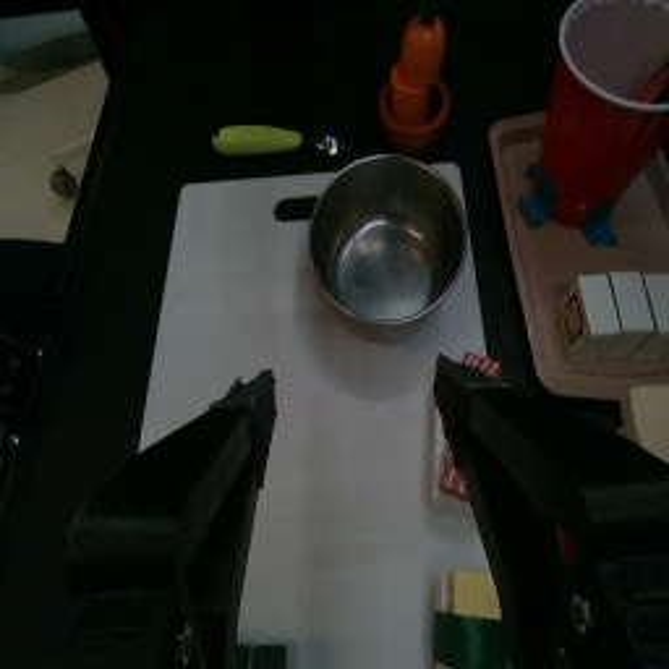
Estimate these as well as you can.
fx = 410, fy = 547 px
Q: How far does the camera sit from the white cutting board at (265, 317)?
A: 34.6cm
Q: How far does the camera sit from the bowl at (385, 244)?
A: 36.3cm
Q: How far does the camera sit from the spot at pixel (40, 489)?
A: 30.2cm
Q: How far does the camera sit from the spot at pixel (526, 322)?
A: 32.4cm
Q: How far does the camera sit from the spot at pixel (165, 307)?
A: 35.5cm
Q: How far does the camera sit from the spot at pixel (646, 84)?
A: 28.3cm
